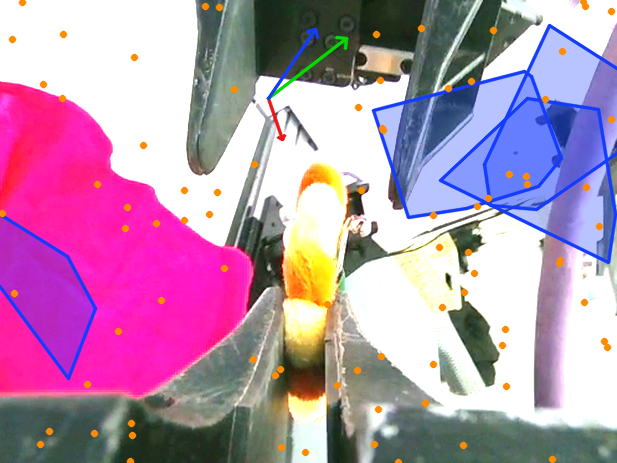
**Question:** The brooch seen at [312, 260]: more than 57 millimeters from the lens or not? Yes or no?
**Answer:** Yes.

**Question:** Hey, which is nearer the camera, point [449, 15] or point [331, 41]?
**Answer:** Point [449, 15] is in front.

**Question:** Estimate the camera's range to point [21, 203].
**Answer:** 361 millimeters from the camera.

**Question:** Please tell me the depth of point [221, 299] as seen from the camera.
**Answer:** Around 530 millimeters.

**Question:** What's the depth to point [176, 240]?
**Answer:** Looks like 507 millimeters.

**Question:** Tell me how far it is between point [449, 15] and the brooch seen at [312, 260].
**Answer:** That's roughly 90 millimeters.

